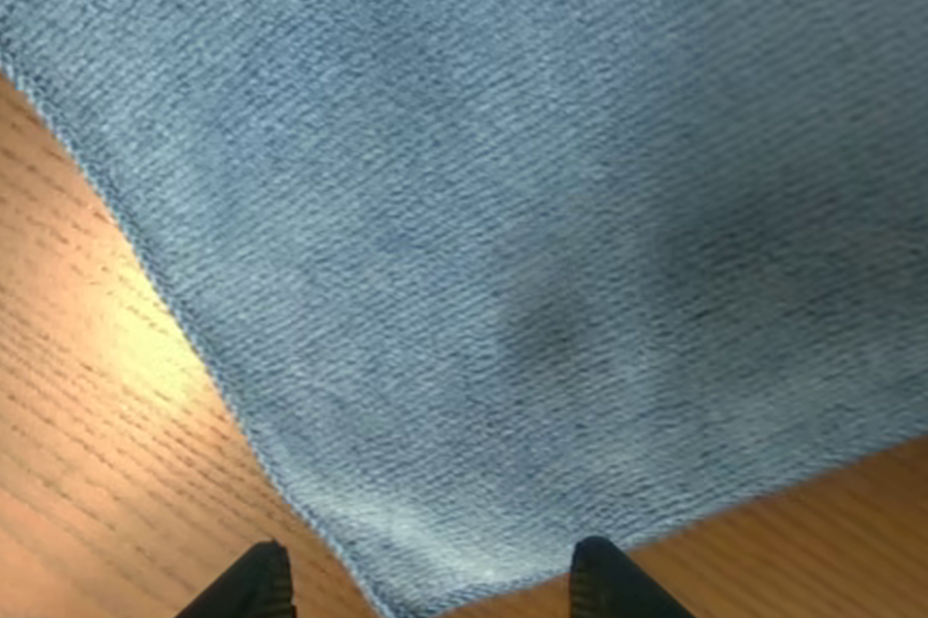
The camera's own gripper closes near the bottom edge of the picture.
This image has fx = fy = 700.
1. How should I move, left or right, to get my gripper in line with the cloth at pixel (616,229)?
right
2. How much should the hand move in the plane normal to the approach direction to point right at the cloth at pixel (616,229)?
1.4 inches right, then 1.4 inches up
